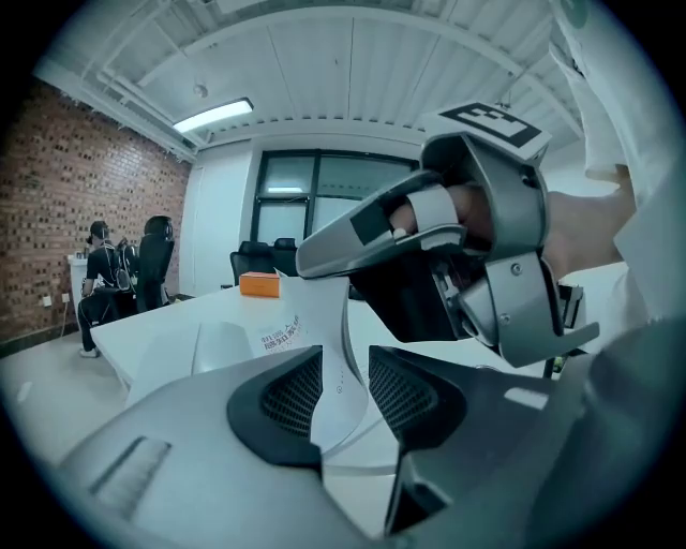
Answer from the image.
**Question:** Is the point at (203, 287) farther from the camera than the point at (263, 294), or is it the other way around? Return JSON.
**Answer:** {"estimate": "point at (203, 287)"}

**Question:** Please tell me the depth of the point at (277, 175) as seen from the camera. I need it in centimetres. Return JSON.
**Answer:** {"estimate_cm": 226}

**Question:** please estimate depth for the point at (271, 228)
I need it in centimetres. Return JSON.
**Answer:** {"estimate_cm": 230}

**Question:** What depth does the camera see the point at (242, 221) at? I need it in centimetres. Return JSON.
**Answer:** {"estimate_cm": 200}

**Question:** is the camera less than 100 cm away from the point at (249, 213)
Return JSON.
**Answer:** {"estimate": false}

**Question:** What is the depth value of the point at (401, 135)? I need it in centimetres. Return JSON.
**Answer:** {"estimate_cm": 182}

